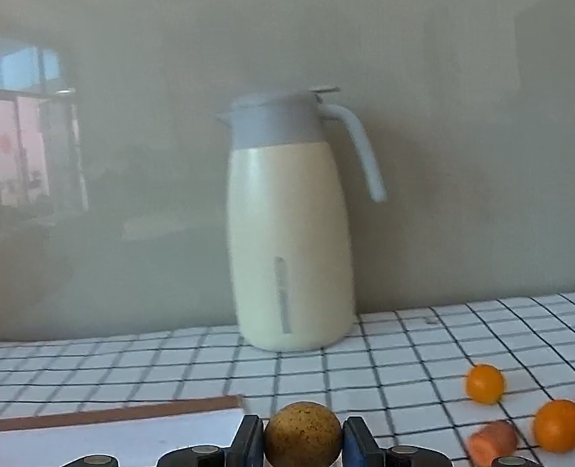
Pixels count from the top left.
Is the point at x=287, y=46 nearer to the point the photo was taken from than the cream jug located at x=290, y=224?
no

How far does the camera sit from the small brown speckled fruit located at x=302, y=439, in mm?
130 millimetres

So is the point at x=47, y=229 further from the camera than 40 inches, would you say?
no

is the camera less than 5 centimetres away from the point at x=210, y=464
no

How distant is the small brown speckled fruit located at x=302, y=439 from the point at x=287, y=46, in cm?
53.8 centimetres

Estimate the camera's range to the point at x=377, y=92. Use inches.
23.1 inches

